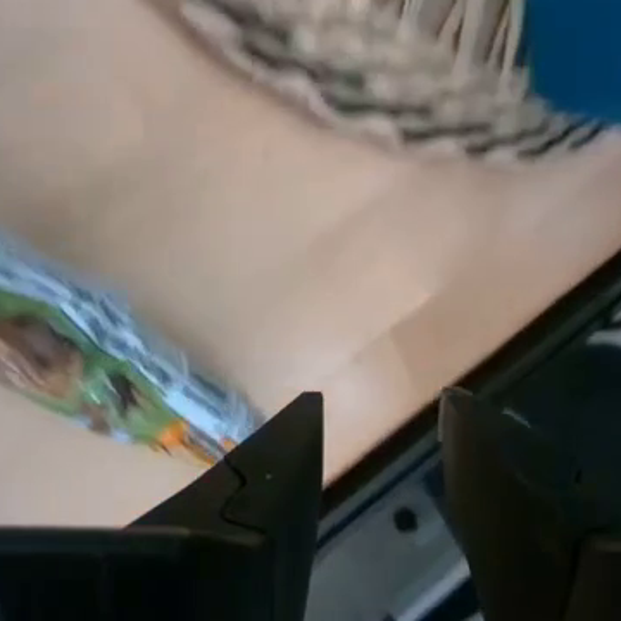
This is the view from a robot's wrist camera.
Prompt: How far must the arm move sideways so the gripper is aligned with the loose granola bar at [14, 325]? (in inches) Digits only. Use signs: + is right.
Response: -2.9

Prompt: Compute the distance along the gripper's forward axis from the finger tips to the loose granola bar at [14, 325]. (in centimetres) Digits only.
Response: 1.2

